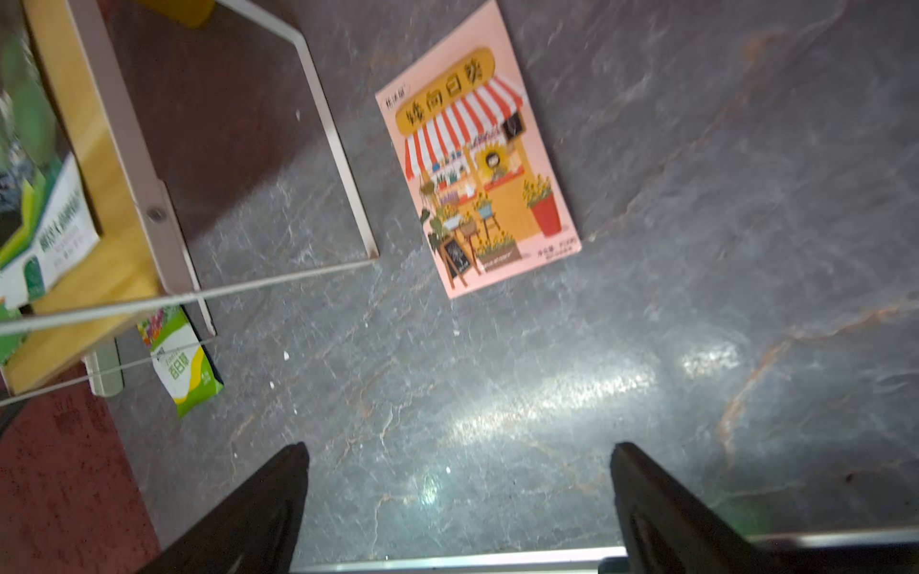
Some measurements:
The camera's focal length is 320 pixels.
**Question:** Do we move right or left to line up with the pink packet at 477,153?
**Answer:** right

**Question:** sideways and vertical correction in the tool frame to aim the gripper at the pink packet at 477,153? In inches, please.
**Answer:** 0.6 to the right, 2.3 up

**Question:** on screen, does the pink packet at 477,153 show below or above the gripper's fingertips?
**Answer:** above

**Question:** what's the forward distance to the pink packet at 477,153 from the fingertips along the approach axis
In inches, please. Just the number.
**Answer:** 7.8

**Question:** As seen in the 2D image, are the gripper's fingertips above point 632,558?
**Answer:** yes

